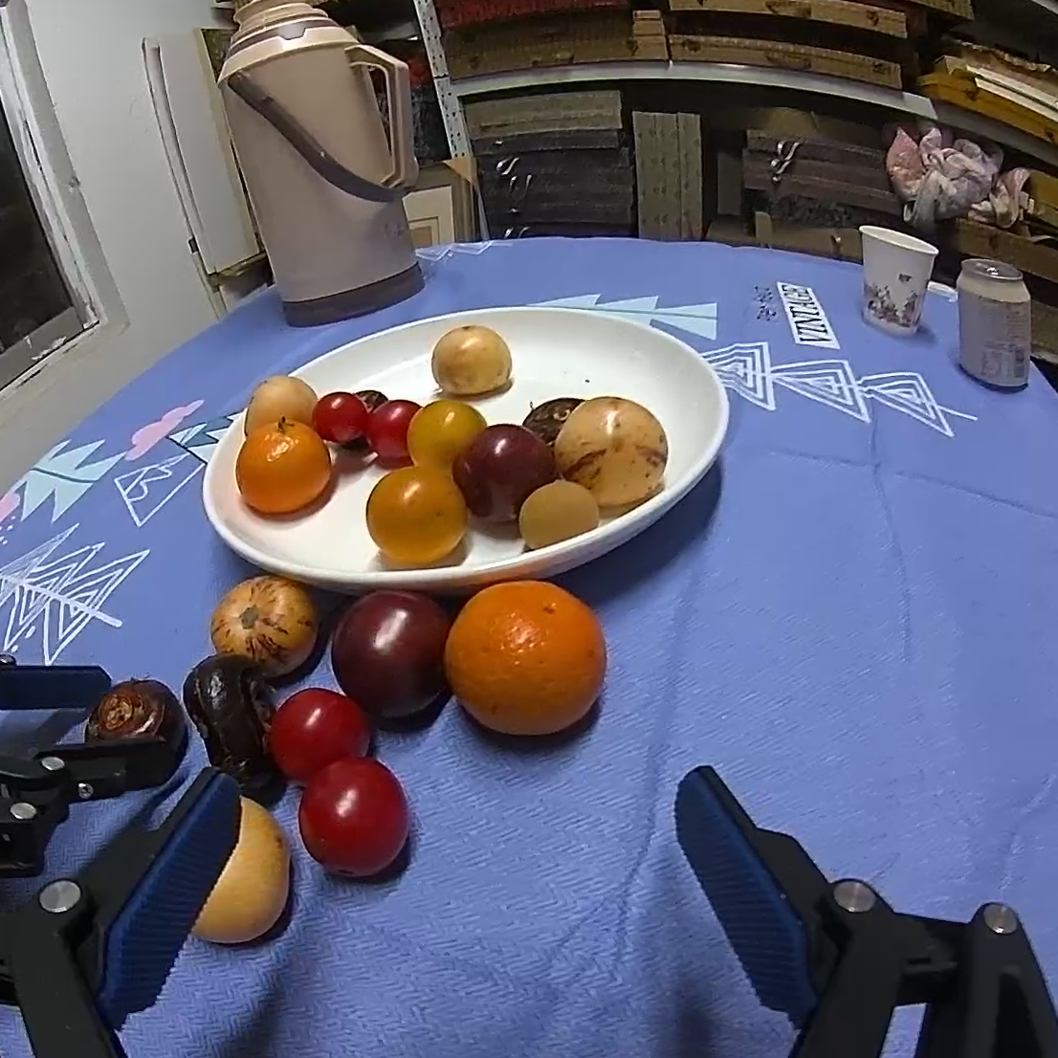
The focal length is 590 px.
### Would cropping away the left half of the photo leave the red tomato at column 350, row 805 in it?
no

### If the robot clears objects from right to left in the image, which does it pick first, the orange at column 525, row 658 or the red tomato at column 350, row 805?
the orange

